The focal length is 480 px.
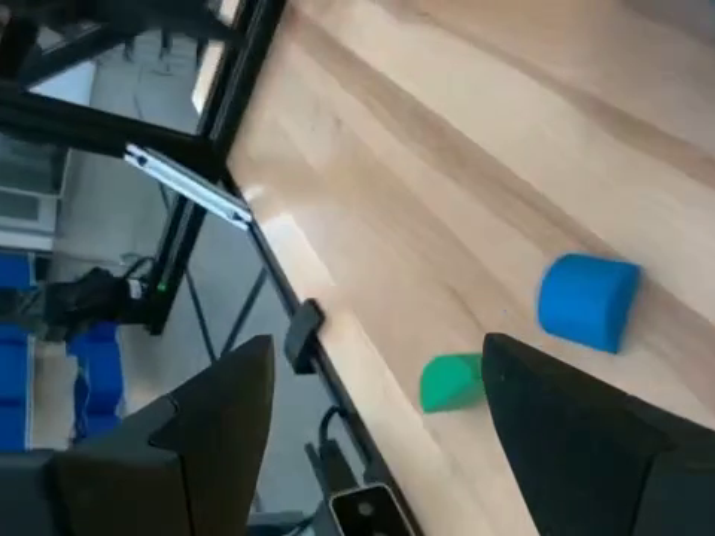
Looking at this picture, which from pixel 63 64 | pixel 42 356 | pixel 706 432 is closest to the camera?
pixel 706 432

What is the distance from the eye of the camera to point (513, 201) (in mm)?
250

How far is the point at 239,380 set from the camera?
0.078m

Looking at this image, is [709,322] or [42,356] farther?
[42,356]

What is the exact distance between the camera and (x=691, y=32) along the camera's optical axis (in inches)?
7.69

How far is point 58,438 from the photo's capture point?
2554mm

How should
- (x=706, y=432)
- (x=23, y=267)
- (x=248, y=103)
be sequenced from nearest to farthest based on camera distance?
(x=706, y=432) < (x=248, y=103) < (x=23, y=267)

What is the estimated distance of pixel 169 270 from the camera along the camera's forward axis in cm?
62.0

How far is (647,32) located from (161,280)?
0.581 metres

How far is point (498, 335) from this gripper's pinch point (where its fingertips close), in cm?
2.7

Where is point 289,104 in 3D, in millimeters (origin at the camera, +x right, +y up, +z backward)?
(-63, 151, -444)

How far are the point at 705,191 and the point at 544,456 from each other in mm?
156

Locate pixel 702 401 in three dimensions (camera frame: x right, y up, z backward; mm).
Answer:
(125, -48, -181)

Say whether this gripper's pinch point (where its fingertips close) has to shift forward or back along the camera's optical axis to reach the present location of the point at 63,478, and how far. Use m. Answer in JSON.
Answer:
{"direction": "back", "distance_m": 0.075}

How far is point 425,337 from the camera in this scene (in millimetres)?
288

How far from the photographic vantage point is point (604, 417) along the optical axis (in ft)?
0.224

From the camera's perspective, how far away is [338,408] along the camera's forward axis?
342mm

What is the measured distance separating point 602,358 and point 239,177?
0.407 m

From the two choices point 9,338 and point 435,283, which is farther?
point 9,338

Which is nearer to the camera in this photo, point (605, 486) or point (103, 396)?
point (605, 486)

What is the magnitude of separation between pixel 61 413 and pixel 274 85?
2922mm

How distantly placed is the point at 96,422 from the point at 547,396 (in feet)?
10.159

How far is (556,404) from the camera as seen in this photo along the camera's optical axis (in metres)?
0.078

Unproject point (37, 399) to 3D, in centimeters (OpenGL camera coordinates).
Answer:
(-183.8, -75.8, -264.4)

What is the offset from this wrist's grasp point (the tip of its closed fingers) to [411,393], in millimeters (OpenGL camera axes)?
(28, -56, -182)

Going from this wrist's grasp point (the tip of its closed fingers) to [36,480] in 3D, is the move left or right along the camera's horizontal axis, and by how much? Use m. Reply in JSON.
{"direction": "left", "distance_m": 0.027}

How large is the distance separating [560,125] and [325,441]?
0.231m
